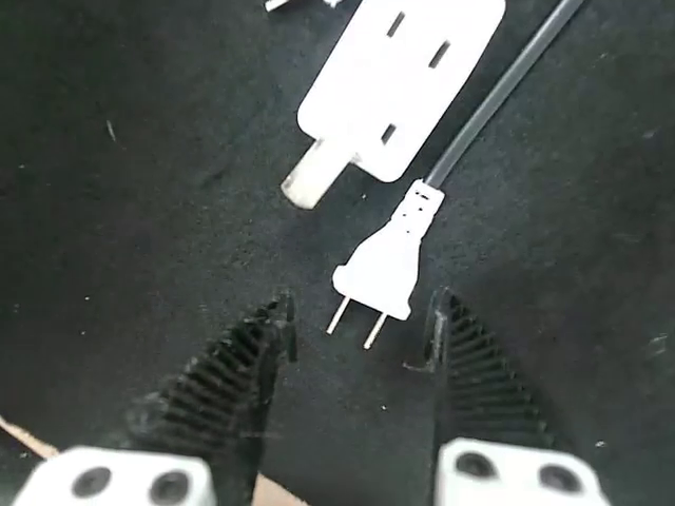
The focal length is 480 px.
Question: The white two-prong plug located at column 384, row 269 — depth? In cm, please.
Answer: The white two-prong plug located at column 384, row 269 sits about 13.8 centimeters away.

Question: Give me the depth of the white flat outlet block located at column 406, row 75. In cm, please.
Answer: The depth is 11.0 centimeters.

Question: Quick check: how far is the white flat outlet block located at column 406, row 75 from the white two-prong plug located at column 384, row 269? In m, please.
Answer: Somewhere around 0.054 meters.

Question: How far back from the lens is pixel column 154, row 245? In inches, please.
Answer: Estimated at 5.6 inches.

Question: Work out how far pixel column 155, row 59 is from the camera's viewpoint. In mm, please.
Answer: About 123 millimeters from the camera.

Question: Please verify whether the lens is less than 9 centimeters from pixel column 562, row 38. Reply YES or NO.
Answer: NO

